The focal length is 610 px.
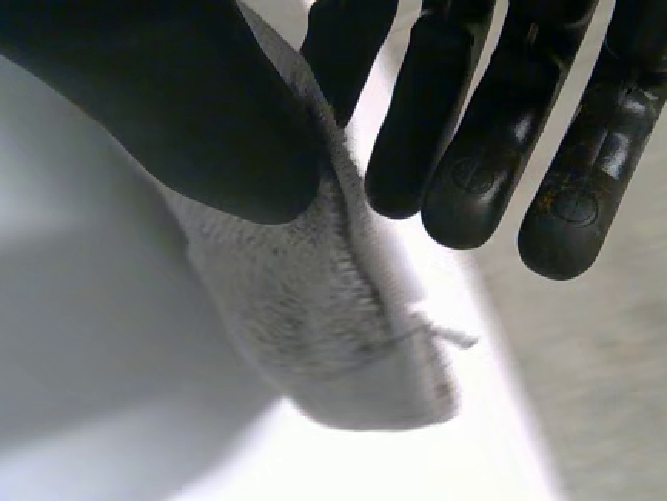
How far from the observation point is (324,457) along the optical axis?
32.2 cm

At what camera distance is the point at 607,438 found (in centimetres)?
61.1

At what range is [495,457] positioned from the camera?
1.699ft

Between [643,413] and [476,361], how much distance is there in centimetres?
18.8

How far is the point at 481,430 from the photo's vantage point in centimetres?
51.7

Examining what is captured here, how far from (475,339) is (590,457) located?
7.35 inches

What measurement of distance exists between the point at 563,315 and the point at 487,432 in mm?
171

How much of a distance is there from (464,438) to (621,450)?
0.237 m

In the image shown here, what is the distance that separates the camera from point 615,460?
0.608 meters

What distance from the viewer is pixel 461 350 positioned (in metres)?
0.552

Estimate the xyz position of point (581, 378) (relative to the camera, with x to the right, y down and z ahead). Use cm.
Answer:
(26.1, 13.5, 61.9)

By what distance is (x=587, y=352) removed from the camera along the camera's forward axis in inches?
24.17

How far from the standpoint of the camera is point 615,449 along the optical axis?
60.8 cm

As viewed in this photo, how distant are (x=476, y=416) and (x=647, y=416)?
0.682 feet

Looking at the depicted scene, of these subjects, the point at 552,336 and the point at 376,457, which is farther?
the point at 552,336

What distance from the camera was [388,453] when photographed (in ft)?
1.231

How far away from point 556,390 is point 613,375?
0.202ft

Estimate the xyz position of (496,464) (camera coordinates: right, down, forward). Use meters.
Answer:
(0.142, 0.187, 0.515)

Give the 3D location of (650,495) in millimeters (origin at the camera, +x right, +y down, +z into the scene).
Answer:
(326, 252, 594)

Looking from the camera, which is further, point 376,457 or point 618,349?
point 618,349
